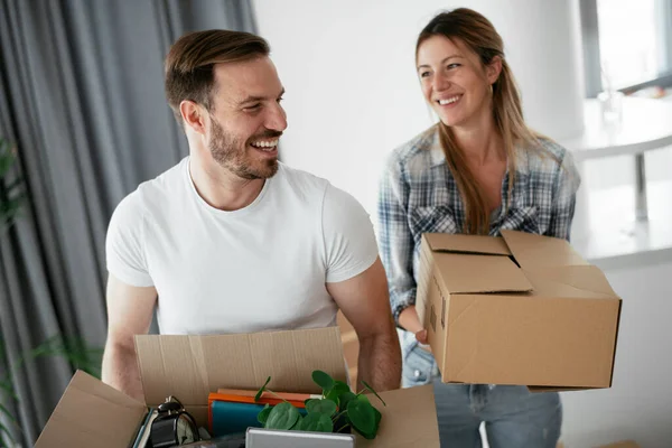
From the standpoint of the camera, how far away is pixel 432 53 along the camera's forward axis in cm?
162

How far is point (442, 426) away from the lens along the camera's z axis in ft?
5.34

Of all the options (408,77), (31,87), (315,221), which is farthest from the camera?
(408,77)

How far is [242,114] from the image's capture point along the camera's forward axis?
138 centimetres

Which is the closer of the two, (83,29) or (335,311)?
(335,311)

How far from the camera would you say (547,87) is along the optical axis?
82.7 inches

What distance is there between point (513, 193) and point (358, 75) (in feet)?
4.24

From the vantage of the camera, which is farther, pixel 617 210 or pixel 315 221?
pixel 617 210

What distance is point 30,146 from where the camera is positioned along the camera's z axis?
2234 millimetres

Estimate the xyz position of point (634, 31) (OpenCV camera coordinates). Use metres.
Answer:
(1.17, -0.75, 2.82)

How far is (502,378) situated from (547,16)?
1219mm

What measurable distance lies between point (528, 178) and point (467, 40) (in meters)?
0.34

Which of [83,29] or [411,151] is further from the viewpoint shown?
[83,29]

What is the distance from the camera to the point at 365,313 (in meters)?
1.47

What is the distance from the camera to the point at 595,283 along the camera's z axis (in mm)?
1252

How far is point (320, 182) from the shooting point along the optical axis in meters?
1.46

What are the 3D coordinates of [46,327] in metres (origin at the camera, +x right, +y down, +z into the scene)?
(-0.92, 0.33, 2.30)

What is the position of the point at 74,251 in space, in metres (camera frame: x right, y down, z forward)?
(-0.84, 0.09, 2.31)

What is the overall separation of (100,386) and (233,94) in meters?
0.58

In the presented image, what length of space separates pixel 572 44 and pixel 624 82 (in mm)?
854

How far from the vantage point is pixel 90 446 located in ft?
3.54

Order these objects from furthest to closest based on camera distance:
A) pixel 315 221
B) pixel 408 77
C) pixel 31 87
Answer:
pixel 408 77, pixel 31 87, pixel 315 221

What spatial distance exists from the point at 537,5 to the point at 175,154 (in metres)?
1.23
